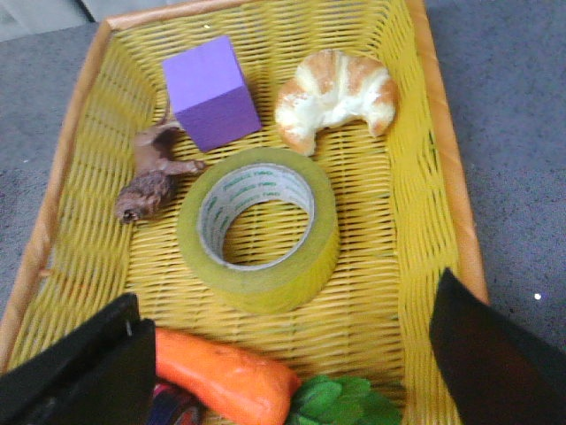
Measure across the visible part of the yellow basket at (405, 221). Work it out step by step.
Actual size ≈ 30.4 cm
Edge pixels: (53, 163), (471, 219)
Apparent size = sqrt((471 - 53)^2 + (219 - 163)^2) = 422 px
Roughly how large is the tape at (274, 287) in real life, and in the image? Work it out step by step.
Actual size ≈ 11.8 cm
Edge pixels: (247, 151), (269, 313)
Apparent size = sqrt((269 - 247)^2 + (313 - 151)^2) = 163 px
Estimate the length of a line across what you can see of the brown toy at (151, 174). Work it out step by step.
Actual size ≈ 5.1 cm
Edge pixels: (133, 153), (171, 197)
Apparent size = sqrt((171 - 133)^2 + (197 - 153)^2) = 58 px
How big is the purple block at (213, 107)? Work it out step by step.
Actual size ≈ 8.1 cm
Edge pixels: (190, 49), (227, 142)
Apparent size = sqrt((227 - 190)^2 + (142 - 49)^2) = 100 px
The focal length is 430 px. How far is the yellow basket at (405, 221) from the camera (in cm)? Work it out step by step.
Distance from the camera = focal length * actual size / apparent size = 430 * 30.4 / 422 = 31.0 cm
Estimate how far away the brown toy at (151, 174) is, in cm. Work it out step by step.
Distance from the camera = focal length * actual size / apparent size = 430 * 5.1 / 58 = 37.8 cm
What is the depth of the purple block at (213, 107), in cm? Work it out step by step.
Distance from the camera = focal length * actual size / apparent size = 430 * 8.1 / 100 = 34.8 cm
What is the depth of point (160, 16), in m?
0.39
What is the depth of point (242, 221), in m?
0.35
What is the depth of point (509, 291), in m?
0.29
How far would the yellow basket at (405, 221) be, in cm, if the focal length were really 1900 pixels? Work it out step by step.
Distance from the camera = focal length * actual size / apparent size = 1900 * 30.4 / 422 = 136.9 cm
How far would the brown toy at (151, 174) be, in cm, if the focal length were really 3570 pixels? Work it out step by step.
Distance from the camera = focal length * actual size / apparent size = 3570 * 5.1 / 58 = 313.9 cm
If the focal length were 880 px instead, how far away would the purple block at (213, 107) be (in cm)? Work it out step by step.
Distance from the camera = focal length * actual size / apparent size = 880 * 8.1 / 100 = 71.3 cm
